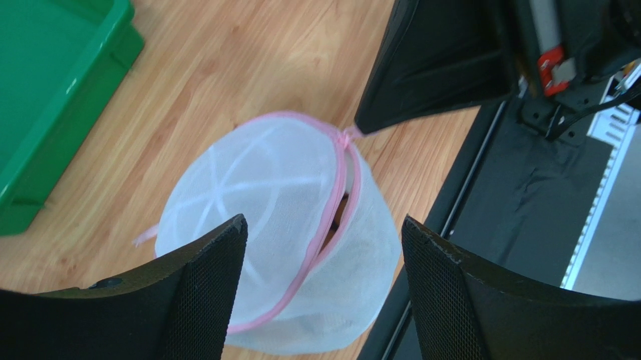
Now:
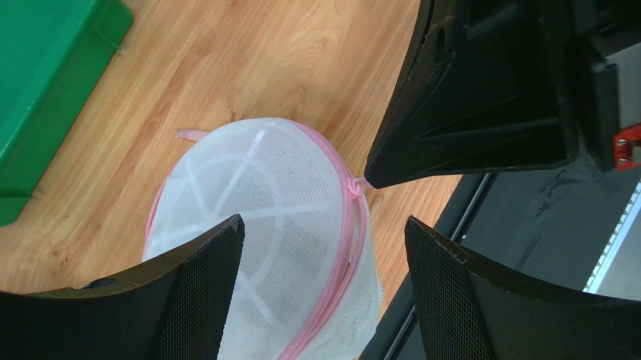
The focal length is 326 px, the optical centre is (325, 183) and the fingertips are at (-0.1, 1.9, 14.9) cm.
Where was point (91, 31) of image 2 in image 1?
[109, 53]
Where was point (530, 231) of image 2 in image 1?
[511, 225]
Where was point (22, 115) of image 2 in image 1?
[41, 132]
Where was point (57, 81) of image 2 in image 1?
[77, 97]
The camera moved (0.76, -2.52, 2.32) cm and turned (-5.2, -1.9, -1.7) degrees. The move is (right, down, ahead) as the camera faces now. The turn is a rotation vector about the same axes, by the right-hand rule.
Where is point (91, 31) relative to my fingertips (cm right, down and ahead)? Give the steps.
Match in image 1: (109, 53)
Lens distortion: small
Corrected for the turn = (109, 53) rotated by (5.2, 1.9, 1.7) degrees = (120, 14)
Shift in x = 120 - 91 = 29 px
Pixels from centre = 120 - 325 = -205 px
Depth = (focal length · move right - pixels from centre · move ahead) / shift = (326 · 0.76 - (-205) · 2.32) / 29 = (247.76 - (-475.6)) / 29 = 723.36 / 29 = 24.9 cm
Right of the camera ≈ -18.1 cm
Down from the camera ≈ -11.8 cm
From the fingertips = (right, down, depth) - fingertips = (-18.1, -11.8, 24.9) - (-0.1, 1.9, 14.9) = (-18.0, -13.7, 10.0) cm
Between the fingers? no
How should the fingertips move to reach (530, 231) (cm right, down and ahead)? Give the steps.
Match in image 1: (511, 225)
Lens distortion: small
Corrected for the turn = (511, 225) rotated by (5.2, 1.9, 1.7) degrees = (523, 201)
Shift in y = 201 - 231 = -30 px
Pixels from centre = 201 - 183 = 18 px
Depth = (focal length · move down - pixels from centre · move ahead) / shift = (326 · (-2.52) - 18 · 2.32) / (-30) = (-821.52 - 41.76) / (-30) = -863.28 / (-30) = 28.8 cm
Right of the camera ≈ 18.4 cm
Down from the camera ≈ 4.3 cm
From the fingertips = (right, down, depth) - fingertips = (18.4, 4.3, 28.8) - (-0.1, 1.9, 14.9) = (18.5, 2.4, 13.9) cm
Between the fingers? no
